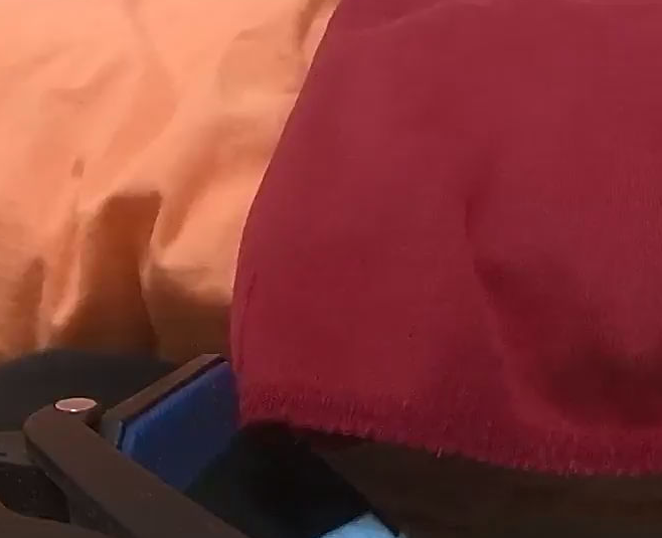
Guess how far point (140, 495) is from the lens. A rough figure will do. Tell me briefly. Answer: Point (140, 495) lies at roughly 8cm from the camera.
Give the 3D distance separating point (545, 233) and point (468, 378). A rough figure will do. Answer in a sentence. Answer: The vector from point (545, 233) to point (468, 378) has a length of 5cm.
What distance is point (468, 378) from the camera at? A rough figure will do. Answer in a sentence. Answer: From the look of it, point (468, 378) is 19cm from the camera.
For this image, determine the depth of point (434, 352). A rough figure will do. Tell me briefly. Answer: The depth at point (434, 352) is 19cm.
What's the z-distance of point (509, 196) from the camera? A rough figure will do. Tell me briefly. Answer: The z-distance from the camera to point (509, 196) is 22cm.
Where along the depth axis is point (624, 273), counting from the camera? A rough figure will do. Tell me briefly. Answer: In camera coordinates, point (624, 273) has a depth of 19cm.
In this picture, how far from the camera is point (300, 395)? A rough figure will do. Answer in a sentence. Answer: Relative to the camera, point (300, 395) sits at a depth of 19cm.
